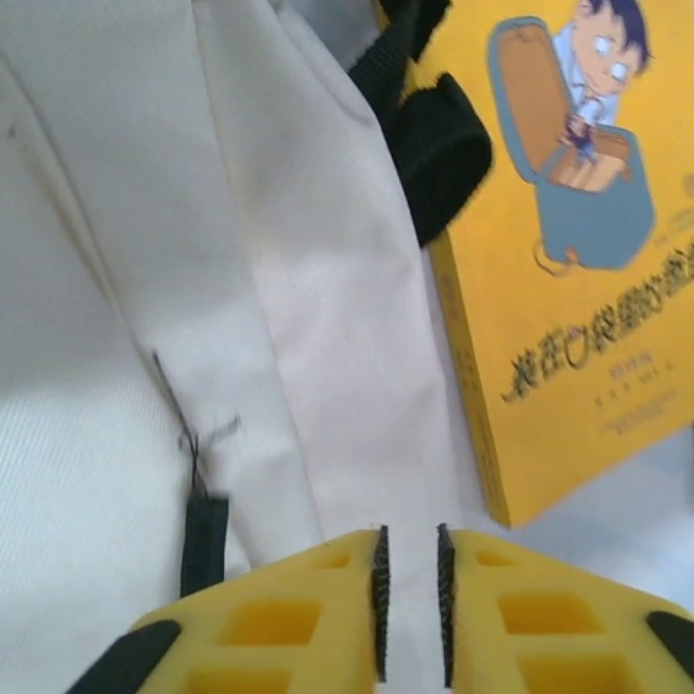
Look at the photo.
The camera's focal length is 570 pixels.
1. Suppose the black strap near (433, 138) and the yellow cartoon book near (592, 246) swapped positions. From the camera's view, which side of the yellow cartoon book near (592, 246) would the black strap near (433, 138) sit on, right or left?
right
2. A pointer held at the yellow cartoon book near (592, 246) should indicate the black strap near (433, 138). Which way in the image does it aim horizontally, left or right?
left
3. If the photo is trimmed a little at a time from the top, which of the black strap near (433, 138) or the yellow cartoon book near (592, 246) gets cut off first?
the black strap
